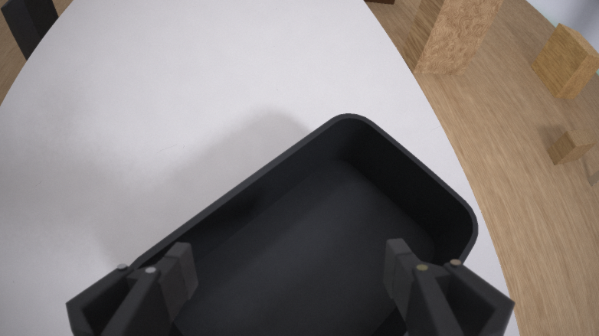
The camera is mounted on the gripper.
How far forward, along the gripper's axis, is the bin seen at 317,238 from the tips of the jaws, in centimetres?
around 9.6 cm
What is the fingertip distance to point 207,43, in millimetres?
around 341 mm
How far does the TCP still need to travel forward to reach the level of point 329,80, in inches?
around 9.2 in
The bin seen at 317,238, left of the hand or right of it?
right
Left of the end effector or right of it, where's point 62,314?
left
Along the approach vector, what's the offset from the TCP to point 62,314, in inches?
around 0.6 in
